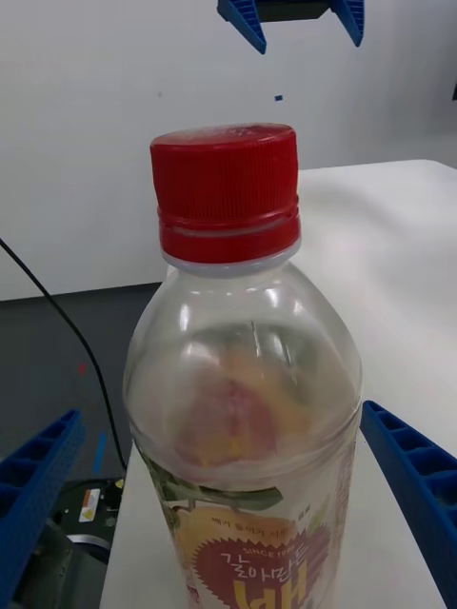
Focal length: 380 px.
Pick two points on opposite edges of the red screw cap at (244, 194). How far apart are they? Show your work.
Real size ≈ 2.8 cm
Endpoints: (157, 201), (296, 190)
Apparent size = √((296 − 157)² + (201 − 190)²) = 139 px
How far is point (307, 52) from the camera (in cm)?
149.5
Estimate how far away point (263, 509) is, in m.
0.090
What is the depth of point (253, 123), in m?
1.631
